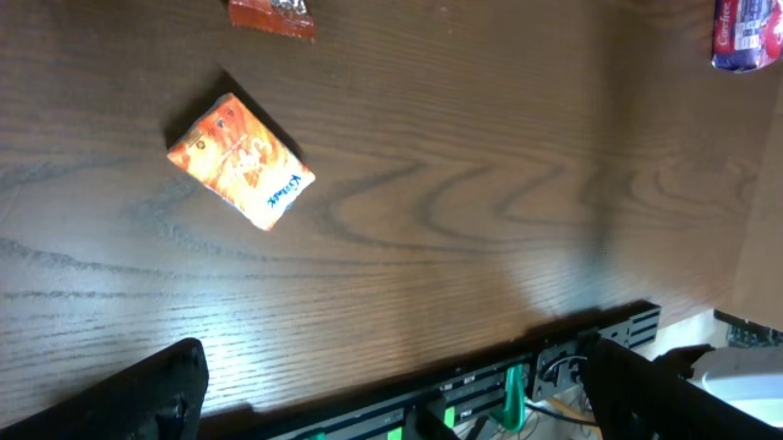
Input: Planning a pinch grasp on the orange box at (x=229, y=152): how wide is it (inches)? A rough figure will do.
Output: ~2 inches
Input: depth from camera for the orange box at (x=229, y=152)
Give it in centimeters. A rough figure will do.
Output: ~23 centimeters
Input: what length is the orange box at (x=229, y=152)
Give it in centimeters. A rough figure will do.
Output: ~7 centimeters
